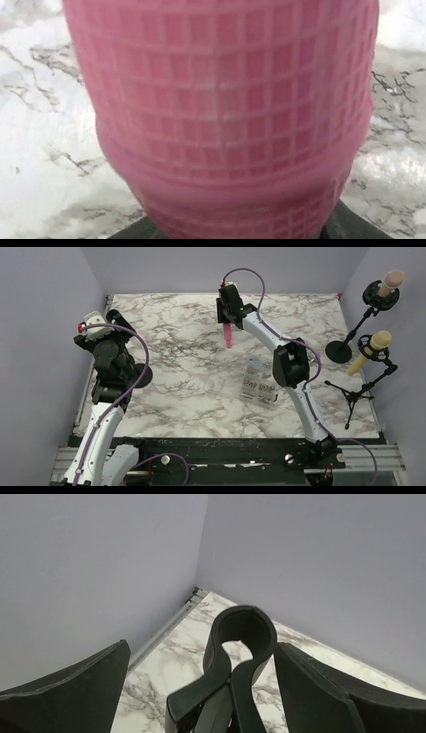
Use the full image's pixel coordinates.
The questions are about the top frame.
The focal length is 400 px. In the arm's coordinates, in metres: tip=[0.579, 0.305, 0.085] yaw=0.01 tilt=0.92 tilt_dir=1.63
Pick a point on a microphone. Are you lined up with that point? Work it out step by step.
Microphone: pixel (213, 69)
Where the gripper would land if lowered vertically: (257, 186)
Error right in the picture ≈ 0.005 m (measured in the arm's xy plane; from this camera angle, the point appears left of the landing spot)
Error up in the picture ≈ 0.023 m
Picture right, in the arm's axes = (cos(yaw), sin(yaw)) = (cos(0.01), sin(0.01)) = (1.000, 0.010)
Picture up, in the arm's axes = (-sin(yaw), cos(yaw)) = (-0.010, 1.000)
Move = error right × picture right + error up × picture up = 0.005 × (1.000, 0.010) + 0.023 × (-0.010, 1.000) = (0.005, 0.023) m
Target = tip + move = (0.579, 0.305) + (0.005, 0.023) = (0.584, 0.328) m
Length of the move = √(0.005² + 0.023²) = 0.024 m
Lined up (within 0.02 m)? 0.024 ≥ 0.02, so no
